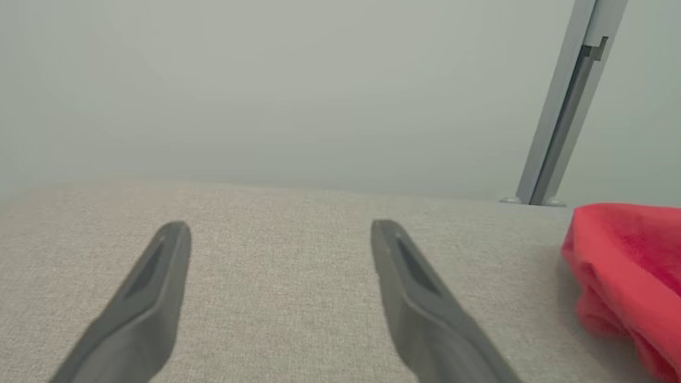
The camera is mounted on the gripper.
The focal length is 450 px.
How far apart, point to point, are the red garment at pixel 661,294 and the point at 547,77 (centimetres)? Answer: That's roughly 52.5 centimetres.
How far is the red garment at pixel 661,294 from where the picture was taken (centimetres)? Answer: Somewhere near 25.7 centimetres.
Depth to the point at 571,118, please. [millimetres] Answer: Looks like 750 millimetres.
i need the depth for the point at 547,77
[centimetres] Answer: Maybe 71.2 centimetres.
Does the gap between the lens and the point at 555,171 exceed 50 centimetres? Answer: Yes
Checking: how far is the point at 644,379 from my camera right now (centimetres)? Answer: The point at 644,379 sits about 26.4 centimetres away.
